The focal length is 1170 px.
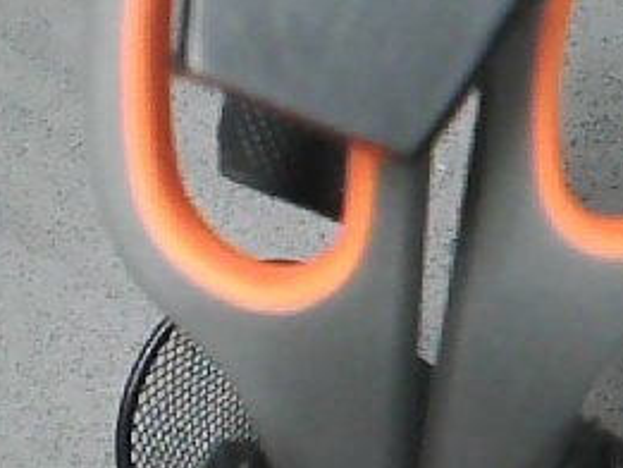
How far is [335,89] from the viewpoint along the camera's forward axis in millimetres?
105

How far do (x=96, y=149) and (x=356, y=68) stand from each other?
0.030m

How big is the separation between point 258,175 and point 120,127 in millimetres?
15

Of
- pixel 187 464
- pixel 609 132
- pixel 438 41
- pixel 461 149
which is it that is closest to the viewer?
pixel 438 41

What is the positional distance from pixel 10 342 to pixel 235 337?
46.2 cm

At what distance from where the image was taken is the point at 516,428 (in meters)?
0.120

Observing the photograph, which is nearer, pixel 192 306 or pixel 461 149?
pixel 192 306

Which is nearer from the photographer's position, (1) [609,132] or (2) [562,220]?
(2) [562,220]

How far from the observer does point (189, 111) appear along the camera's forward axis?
22.15 inches

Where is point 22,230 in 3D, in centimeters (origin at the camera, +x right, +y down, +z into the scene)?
(-14.0, -0.2, 59.1)

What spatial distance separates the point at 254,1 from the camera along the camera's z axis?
0.335 ft

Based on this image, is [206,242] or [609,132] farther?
[609,132]

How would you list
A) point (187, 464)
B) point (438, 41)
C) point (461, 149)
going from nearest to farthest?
point (438, 41), point (187, 464), point (461, 149)

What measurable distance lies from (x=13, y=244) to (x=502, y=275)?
0.503 m

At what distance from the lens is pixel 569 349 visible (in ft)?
0.386

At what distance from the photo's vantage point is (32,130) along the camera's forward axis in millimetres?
623

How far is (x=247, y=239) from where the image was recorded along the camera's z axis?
507mm

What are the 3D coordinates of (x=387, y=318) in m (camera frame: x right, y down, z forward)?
(0.008, 0.008, 0.116)

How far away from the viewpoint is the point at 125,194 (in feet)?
0.383

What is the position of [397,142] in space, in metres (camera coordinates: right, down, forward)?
(0.008, -0.008, 0.107)

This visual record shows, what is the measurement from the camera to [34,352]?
549 mm

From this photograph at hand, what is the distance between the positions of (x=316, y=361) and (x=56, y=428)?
1.386ft
